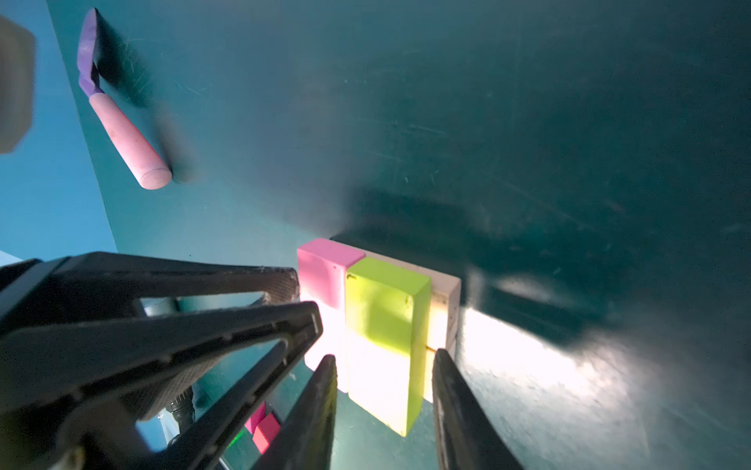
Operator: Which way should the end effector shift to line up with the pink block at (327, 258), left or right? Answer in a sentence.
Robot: Relative to the end effector, the pink block at (327, 258) falls on the left.
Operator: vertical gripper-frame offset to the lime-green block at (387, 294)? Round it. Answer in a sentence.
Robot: Looking through the wrist camera, the vertical separation between the gripper's forward line and the lime-green block at (387, 294) is 2 cm up.
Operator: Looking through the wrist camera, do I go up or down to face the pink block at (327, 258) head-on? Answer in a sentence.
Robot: In the camera picture, the jaws need to travel toward the pink block at (327, 258) by going up.
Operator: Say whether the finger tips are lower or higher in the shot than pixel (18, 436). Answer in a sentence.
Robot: In the shot, the finger tips appear higher than pixel (18, 436).
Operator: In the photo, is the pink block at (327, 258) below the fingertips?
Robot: No.
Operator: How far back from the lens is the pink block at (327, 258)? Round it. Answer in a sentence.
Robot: The pink block at (327, 258) lies at roughly 11 cm from the camera.
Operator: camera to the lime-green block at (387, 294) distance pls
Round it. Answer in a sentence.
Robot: The estimated depth of the lime-green block at (387, 294) from the camera is 9 cm.
